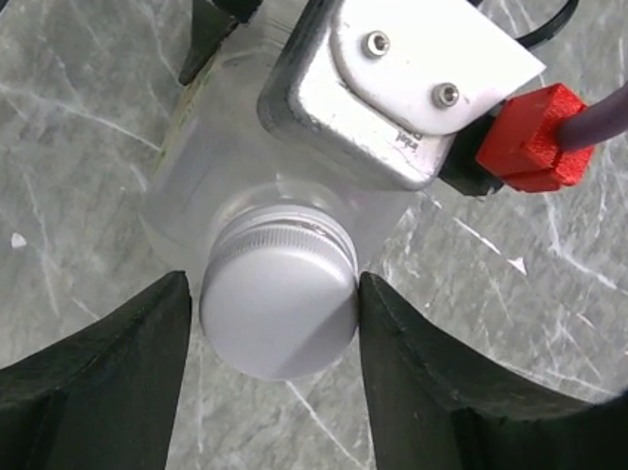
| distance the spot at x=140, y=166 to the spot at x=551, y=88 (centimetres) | 28.4 |
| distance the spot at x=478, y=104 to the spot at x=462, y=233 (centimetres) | 34.8 |
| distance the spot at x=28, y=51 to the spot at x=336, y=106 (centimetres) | 26.2 |
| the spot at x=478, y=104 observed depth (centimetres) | 13.1 |
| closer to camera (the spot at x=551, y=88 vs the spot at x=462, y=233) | spot at x=551, y=88 |
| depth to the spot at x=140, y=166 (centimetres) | 35.7 |
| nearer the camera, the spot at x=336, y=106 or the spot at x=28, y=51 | spot at x=336, y=106 |
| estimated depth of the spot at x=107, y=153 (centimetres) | 34.7 |
